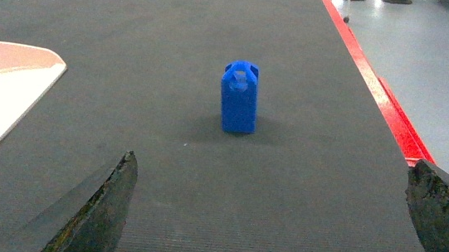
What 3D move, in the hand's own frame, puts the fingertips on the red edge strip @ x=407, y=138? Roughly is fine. right by 21 cm, down by 22 cm and forward by 29 cm
